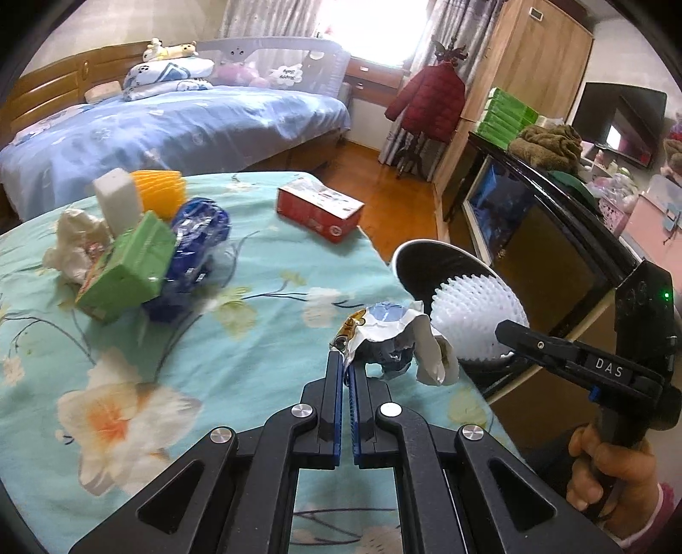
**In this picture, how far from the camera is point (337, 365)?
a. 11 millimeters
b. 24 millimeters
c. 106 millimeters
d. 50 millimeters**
c.

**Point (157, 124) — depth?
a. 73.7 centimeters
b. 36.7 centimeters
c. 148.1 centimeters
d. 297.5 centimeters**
b.

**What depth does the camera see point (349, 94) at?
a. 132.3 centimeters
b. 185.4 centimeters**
b.

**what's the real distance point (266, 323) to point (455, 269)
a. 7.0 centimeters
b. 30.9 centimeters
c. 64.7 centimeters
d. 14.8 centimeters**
b.

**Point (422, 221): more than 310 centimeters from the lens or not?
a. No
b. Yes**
a.

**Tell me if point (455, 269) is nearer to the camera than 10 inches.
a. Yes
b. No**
b.

